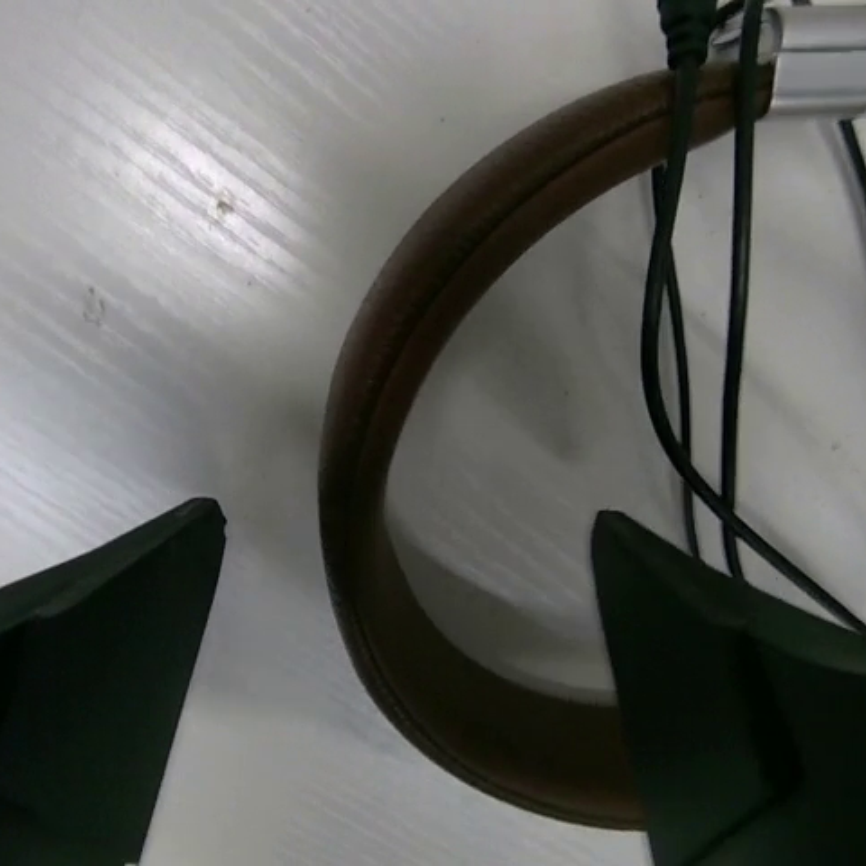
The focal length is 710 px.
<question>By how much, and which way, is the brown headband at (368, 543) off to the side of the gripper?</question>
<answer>left: 0.005 m</answer>
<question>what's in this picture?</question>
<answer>a curved brown band with a silvery metal piece at one end lies on a whitish surface, with some thin black cables at the right and two dark gripper fingers at the bottom.</answer>
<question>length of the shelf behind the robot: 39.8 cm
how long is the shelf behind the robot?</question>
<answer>the shelf behind the robot is 39.8 cm long.</answer>
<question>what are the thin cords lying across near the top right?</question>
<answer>they're lying across one end of the curved brown band, near its metal piece.</answer>
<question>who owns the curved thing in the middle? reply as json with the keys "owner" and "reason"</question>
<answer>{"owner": null, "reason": "can't tell who owns it from a photo"}</answer>
